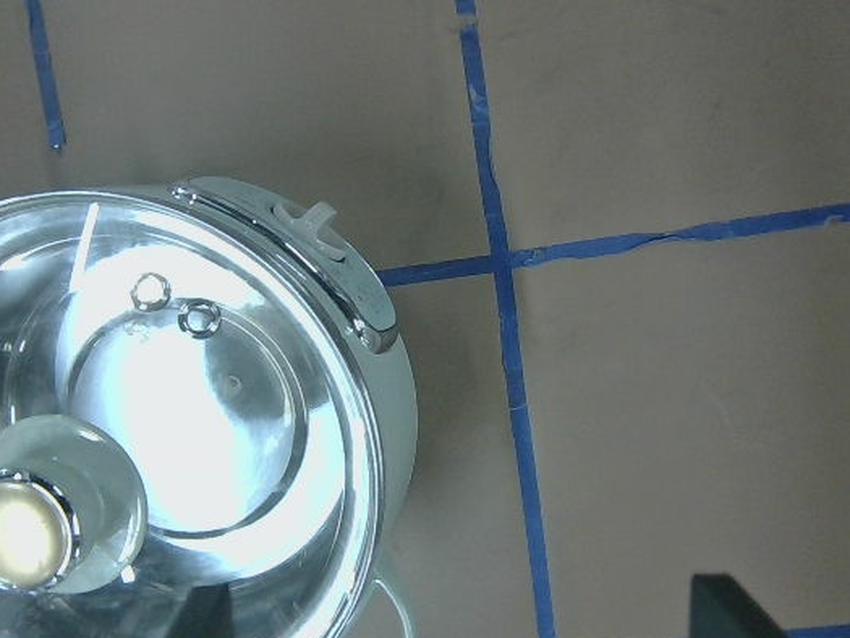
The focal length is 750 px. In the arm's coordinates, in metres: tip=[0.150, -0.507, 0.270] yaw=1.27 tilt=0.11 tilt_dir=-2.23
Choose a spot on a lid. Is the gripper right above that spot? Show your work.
Lid: pixel (229, 420)
Spot straight below the gripper: (472, 390)
Offset right in the image ≈ -0.128 m
Offset up in the image ≈ -0.008 m
Image right, in the arm's axes = (cos(yaw), sin(yaw)) = (cos(1.27), sin(1.27)) = (0.296, 0.955)
Image up, in the arm's axes = (-sin(yaw), cos(yaw)) = (-0.955, 0.296)
Move = offset right × image right + offset up × image up = -0.128 × (0.296, 0.955) + (-0.008) × (-0.955, 0.296) = (-0.030, -0.125) m
Goal = tip + move = (0.150, -0.507) + (-0.030, -0.125) = (0.120, -0.632) m
Length of the move = √((-0.030)² + (-0.125)²) = 0.129 m
Lined up (within 0.02 m)? 0.129 ≥ 0.02, so no
